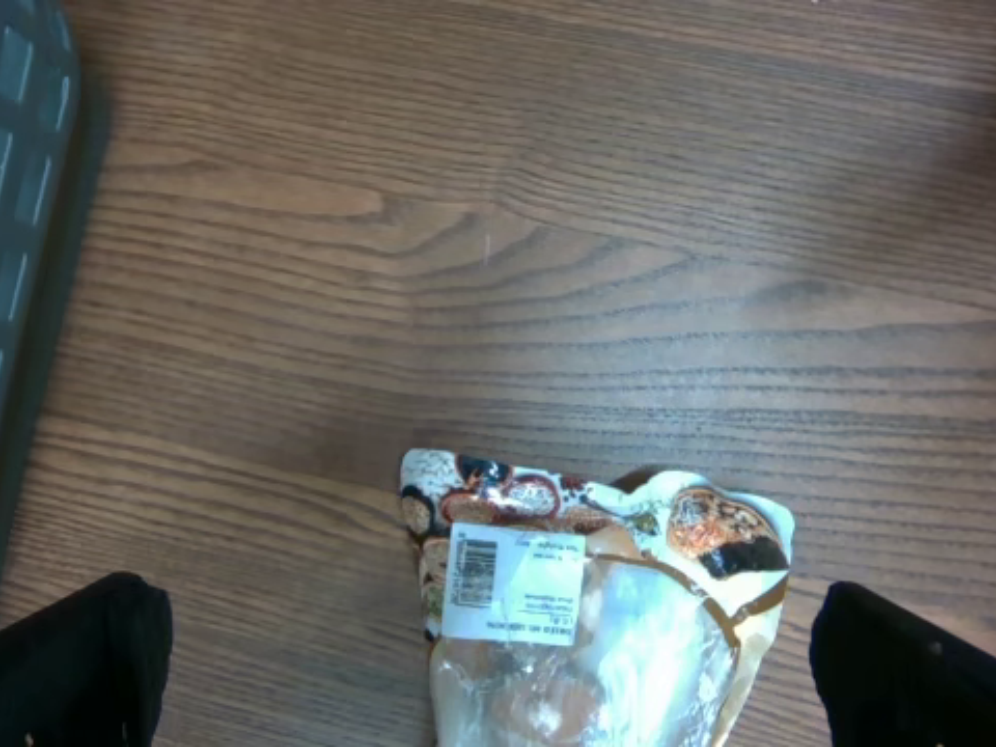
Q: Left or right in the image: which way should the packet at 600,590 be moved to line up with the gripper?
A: Left.
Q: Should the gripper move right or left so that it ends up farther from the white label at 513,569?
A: Left.
